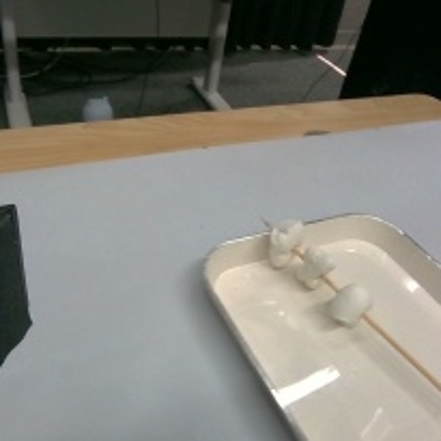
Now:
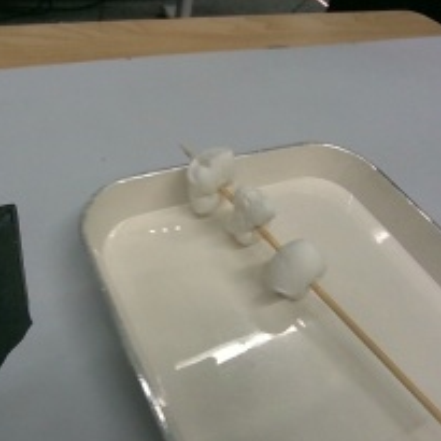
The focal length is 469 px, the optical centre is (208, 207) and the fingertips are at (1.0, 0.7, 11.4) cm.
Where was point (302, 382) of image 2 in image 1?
[359, 382]
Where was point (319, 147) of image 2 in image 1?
[360, 217]
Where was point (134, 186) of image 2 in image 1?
[233, 247]
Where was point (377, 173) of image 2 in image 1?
[404, 236]
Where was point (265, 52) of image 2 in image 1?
[307, 139]
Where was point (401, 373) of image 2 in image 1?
[429, 375]
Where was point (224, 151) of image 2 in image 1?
[296, 222]
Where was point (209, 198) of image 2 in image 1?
[285, 256]
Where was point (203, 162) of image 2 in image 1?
[282, 230]
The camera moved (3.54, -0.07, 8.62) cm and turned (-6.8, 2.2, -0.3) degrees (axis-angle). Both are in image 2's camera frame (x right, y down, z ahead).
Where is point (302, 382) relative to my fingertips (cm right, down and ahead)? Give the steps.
Match in image 1: (359, 382)
Lens distortion: small
With the camera's turn undone = (359, 382) rotated by (6.8, -2.2, 0.3) degrees = (334, 320)
Parallax in y = 320 − 382 = -62 px
Pixels from centre = 320 − 207 = 113 px
Depth = (focal length × move down − pixels from centre × move ahead) ÷ parallax = (469 × (-0.07) − 113 × 8.62) ÷ (-62) = (-32.83 − 974.06) ÷ (-62) = -1006.89 ÷ (-62) = 16.2 cm
Right of the camera = (x − centre x) × depth ÷ focal length = (302 − 208) × 16.2 ÷ 469 = 3.2 cm
Down from the camera = (y − centre y) × depth ÷ focal length = (382 − 207) × 16.2 ÷ 469 = 6.0 cm
From the fingertips = (right, down, depth) − fingertips = (3.2, 6.0, 16.2) − (1.0, 0.7, 11.4) = (2.2, 5.3, 4.8) cm
Is that point where the fingertips would close? no
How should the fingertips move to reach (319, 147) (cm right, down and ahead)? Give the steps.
Match in image 1: (360, 217)
Lens distortion: small
With the camera's turn undone = (360, 217) rotated by (6.8, -2.2, 0.3) degrees = (341, 162)
Parallax in x = 341 − 319 = 22 px
Pixels from centre = 341 − 208 = 133 px
Depth = (focal length × move right − pixels from centre × move ahead) ÷ parallax = (469 × 3.54 − 133 × 8.62) ÷ 22 = (1660.26 − 1146.46) ÷ 22 = 513.8 ÷ 22 = 23.4 cm
Right of the camera = (x − centre x) × depth ÷ focal length = (319 − 208) × 23.4 ÷ 469 = 5.5 cm
Down from the camera = (y − centre y) × depth ÷ focal length = (147 − 207) × 23.4 ÷ 469 = -3.0 cm
From the fingertips = (right, down, depth) − fingertips = (5.5, -3.0, 23.4) − (1.0, 0.7, 11.4) = (4.5, -3.7, 12.0) cm
Is that point where the fingertips would close? no
